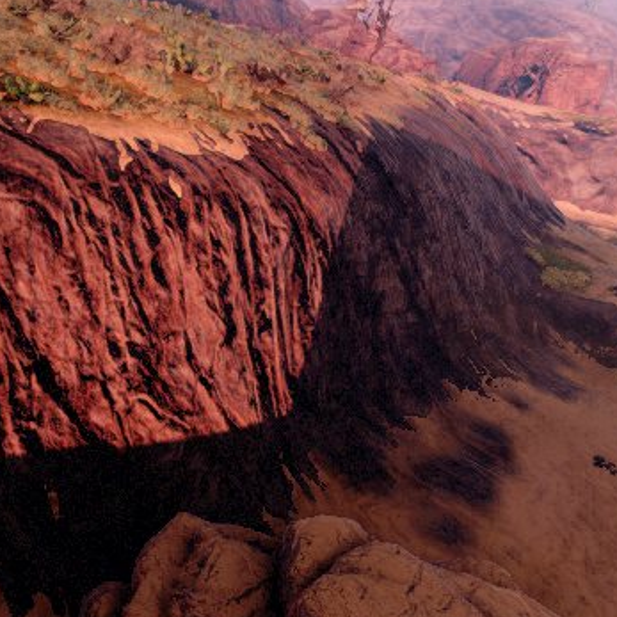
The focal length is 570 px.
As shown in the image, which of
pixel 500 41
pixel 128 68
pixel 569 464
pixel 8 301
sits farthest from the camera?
pixel 500 41

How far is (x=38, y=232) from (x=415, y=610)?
558 cm

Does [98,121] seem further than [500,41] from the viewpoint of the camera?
No

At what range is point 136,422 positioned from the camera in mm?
6929

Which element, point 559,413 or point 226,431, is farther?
point 559,413

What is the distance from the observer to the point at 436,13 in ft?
223

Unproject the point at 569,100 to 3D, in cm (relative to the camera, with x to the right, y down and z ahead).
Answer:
(1950, -1586, 4584)

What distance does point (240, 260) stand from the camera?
844cm

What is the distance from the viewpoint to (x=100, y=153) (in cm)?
738

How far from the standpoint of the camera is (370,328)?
11537 millimetres

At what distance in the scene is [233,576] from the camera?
4.94 metres

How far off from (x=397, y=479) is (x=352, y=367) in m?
2.17

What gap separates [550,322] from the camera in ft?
57.7

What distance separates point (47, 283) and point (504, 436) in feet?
30.6

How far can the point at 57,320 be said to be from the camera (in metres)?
6.51

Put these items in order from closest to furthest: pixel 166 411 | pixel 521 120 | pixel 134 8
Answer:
pixel 166 411 → pixel 134 8 → pixel 521 120

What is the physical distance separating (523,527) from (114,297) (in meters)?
7.20

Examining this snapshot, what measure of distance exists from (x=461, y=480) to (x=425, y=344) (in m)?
3.46

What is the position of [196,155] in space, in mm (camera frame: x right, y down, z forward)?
(-1764, -2356, 8590)

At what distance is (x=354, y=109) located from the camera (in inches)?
583

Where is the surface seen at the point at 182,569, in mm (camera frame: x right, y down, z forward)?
(-1168, 2367, 5072)

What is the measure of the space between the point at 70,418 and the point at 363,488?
472 cm

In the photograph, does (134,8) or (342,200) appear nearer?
(342,200)
